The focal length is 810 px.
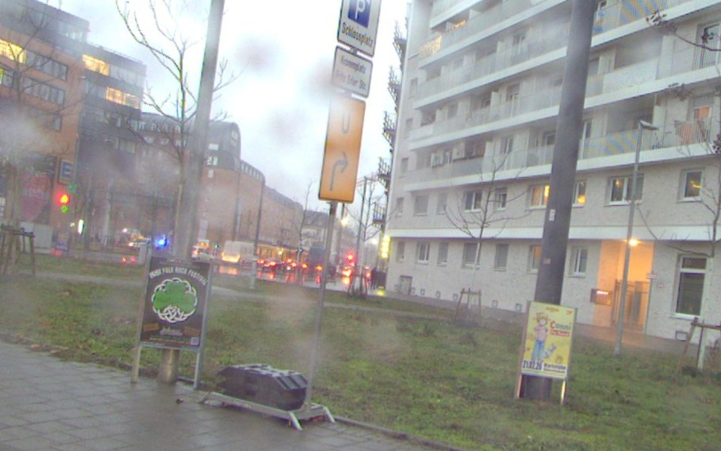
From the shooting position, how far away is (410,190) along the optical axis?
5515 centimetres

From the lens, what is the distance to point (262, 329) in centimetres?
1503

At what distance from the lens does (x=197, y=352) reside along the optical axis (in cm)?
831

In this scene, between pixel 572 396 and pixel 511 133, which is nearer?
pixel 572 396

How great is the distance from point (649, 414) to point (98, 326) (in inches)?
307

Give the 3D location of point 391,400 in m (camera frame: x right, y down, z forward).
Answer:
(0.35, 1.86, 8.82)

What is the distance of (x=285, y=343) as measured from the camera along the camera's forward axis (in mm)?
13470

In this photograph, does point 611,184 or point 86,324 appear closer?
point 86,324

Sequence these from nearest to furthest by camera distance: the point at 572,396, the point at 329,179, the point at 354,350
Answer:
the point at 329,179 → the point at 572,396 → the point at 354,350

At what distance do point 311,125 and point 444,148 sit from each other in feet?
150

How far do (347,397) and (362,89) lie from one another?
131 inches

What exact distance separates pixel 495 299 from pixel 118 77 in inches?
1344

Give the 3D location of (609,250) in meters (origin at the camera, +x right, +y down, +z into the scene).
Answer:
(11.32, 1.08, 36.13)

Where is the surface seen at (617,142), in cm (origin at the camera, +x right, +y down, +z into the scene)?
(1099, -341, 3430)

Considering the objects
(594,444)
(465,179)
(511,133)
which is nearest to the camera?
(594,444)

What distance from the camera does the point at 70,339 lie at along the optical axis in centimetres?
1028

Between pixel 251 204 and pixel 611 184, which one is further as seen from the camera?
pixel 611 184

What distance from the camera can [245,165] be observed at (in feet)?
23.6

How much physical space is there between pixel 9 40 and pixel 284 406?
13549 mm

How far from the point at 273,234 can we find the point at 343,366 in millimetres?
4673

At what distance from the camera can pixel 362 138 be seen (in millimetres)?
7335

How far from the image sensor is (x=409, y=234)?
2194 inches

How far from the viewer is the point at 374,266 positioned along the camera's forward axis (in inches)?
279
